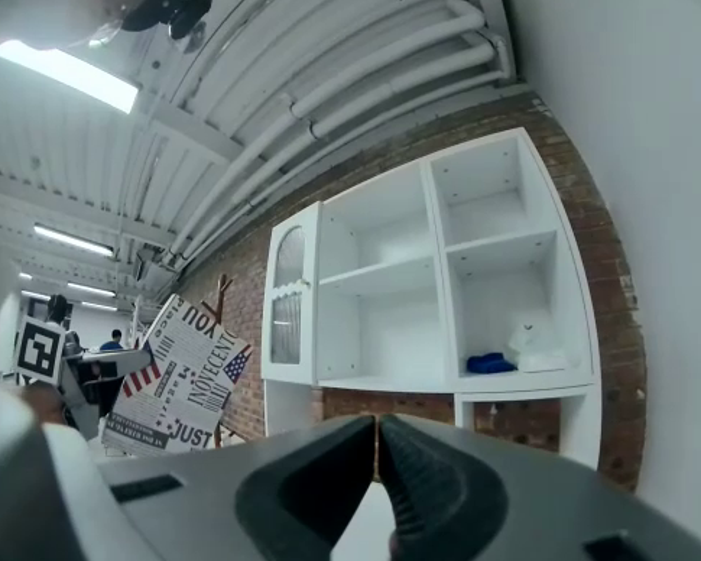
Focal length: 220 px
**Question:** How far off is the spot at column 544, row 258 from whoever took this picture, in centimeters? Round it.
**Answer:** approx. 45 centimeters

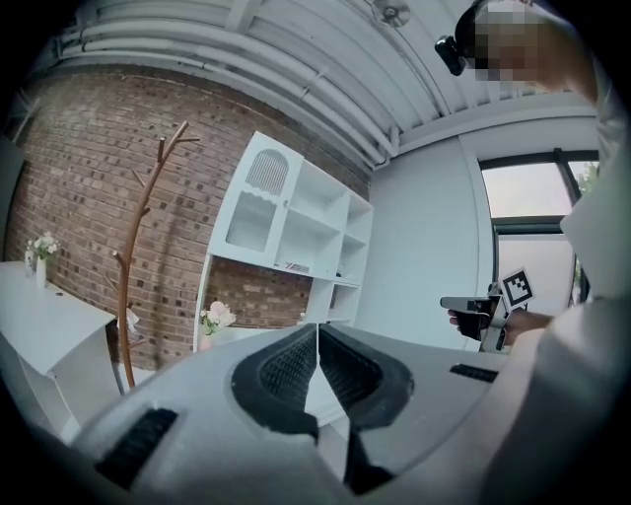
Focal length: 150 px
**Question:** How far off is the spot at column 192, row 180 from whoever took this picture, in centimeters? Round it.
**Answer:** approx. 70 centimeters

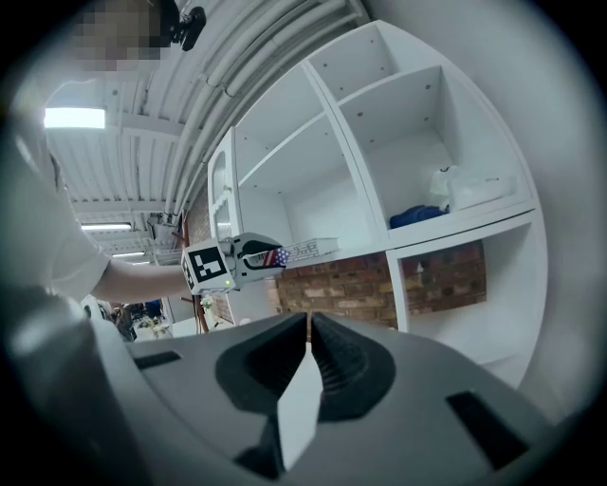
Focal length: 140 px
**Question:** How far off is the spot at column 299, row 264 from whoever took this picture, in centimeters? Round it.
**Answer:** approx. 33 centimeters

